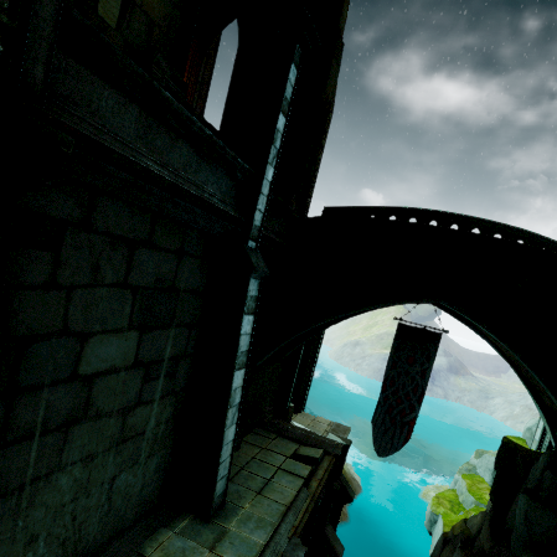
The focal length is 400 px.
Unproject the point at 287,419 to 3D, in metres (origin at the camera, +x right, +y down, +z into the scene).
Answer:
(0.36, 5.91, 16.04)

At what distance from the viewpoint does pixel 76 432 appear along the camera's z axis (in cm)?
500

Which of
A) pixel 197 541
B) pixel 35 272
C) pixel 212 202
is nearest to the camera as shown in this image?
pixel 35 272

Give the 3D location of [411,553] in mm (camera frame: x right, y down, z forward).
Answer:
(6675, 13840, 18562)

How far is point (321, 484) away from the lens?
10455 mm

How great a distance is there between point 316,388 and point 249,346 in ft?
167

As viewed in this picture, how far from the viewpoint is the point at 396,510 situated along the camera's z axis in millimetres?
22504

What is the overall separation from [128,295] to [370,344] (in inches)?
2574

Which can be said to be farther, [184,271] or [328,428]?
[328,428]

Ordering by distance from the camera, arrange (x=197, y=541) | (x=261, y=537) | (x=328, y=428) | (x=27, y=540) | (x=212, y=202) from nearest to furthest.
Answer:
(x=27, y=540) → (x=212, y=202) → (x=197, y=541) → (x=261, y=537) → (x=328, y=428)

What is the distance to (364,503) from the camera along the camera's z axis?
22057 mm

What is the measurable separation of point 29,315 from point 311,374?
16.5 metres

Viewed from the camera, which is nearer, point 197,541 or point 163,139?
point 163,139

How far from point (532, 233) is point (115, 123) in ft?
42.5

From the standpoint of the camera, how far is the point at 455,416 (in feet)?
175

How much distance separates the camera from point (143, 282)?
5659 millimetres

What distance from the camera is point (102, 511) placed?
5.85m

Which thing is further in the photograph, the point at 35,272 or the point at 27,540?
the point at 27,540

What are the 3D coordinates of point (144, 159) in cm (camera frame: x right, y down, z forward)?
(-162, -142, 499)

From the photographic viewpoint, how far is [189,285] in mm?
6825

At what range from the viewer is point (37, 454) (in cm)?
449

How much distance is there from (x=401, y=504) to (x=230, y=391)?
70.5ft

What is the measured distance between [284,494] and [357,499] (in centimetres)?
1537
